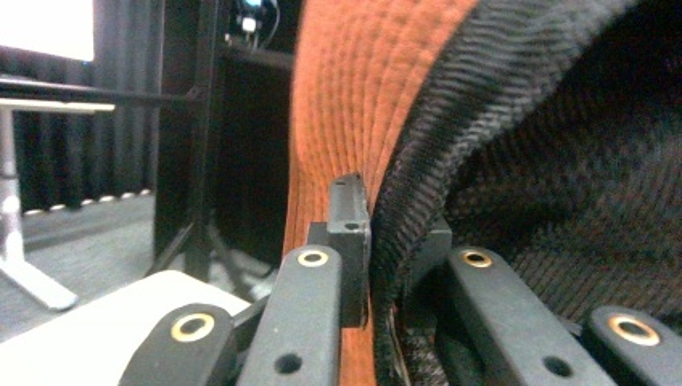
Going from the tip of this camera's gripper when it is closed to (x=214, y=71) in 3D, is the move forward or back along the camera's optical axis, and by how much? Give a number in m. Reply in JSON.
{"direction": "forward", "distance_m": 1.089}

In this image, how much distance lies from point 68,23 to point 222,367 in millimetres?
1685

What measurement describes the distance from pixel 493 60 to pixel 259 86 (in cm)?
132.1

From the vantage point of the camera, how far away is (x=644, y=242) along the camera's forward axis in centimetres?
12.0

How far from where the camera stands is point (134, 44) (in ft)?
6.188

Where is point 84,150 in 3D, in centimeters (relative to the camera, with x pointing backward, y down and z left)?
(-191.8, -23.9, 142.1)

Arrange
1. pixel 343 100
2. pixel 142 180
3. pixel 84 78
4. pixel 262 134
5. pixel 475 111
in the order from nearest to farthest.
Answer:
1. pixel 475 111
2. pixel 343 100
3. pixel 262 134
4. pixel 84 78
5. pixel 142 180

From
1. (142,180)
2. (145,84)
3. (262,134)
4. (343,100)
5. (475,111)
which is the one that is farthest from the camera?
(142,180)

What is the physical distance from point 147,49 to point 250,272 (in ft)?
4.569

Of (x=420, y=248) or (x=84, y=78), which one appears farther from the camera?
(x=84, y=78)

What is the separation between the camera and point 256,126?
1.375 meters

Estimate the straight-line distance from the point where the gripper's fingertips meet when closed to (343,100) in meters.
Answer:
0.040

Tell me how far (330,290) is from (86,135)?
2.335 m

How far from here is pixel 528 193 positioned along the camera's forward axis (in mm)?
131

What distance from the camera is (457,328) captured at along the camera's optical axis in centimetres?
7.2

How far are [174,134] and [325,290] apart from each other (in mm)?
1360

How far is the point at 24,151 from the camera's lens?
5.561ft

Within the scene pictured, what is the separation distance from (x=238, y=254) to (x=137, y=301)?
1182mm

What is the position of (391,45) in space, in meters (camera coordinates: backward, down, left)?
(-0.093, -0.039, -0.013)

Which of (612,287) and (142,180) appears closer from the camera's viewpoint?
(612,287)

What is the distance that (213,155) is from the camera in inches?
52.36

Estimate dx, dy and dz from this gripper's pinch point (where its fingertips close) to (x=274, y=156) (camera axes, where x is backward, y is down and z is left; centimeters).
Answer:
(-129.8, -15.5, 27.9)

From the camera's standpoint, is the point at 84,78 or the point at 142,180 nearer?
the point at 84,78

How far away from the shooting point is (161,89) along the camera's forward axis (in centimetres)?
119.3

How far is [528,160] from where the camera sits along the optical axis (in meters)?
0.131

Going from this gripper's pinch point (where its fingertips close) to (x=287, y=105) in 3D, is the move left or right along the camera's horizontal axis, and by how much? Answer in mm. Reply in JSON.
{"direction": "left", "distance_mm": 211}

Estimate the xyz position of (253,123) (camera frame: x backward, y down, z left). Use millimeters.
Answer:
(-1370, -276, 344)
